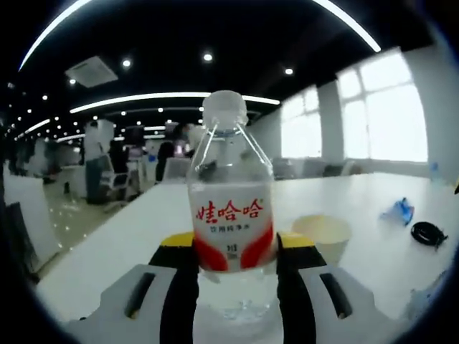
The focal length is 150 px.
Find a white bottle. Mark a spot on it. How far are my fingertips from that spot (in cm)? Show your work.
Where the fingertips would meet: at (232, 227), depth ≈ 12.4 cm
White bottle: at (230, 178), depth ≈ 7.7 cm
Ahead = object depth - fingertip depth = 7.7 - 12.4 = -4.7 cm
Right of the fingertips ≈ 0.0 cm
Down from the fingertips ≈ -4.5 cm
Total distance = sqrt(ahead^2 + right^2 + down^2) = sqrt((-4.7)^2 + 0.0^2 + (-4.5)^2) = 6.5 cm
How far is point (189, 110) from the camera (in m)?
4.873
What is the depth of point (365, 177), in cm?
97.4
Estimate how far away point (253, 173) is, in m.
0.079
